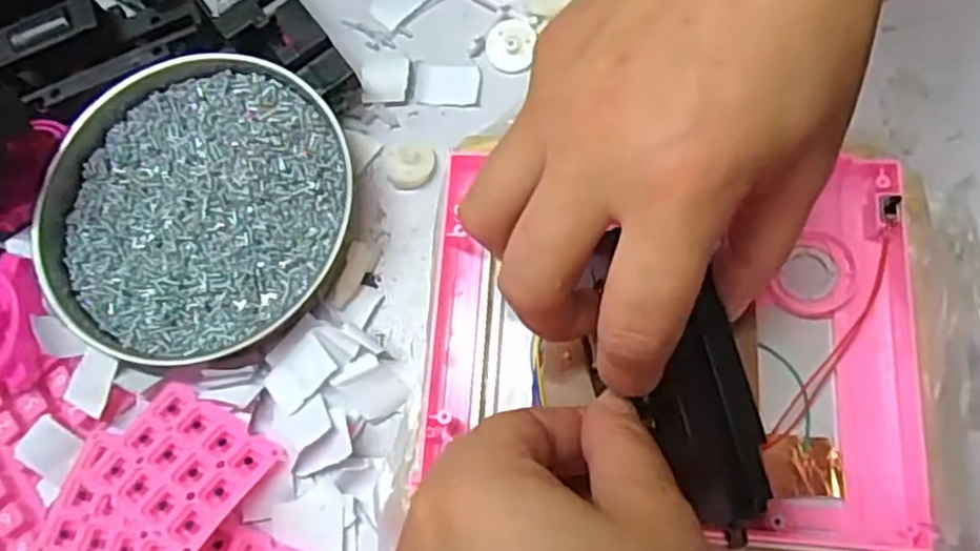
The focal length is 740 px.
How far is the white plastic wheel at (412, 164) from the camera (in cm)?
33.0
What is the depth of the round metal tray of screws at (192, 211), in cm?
32.2
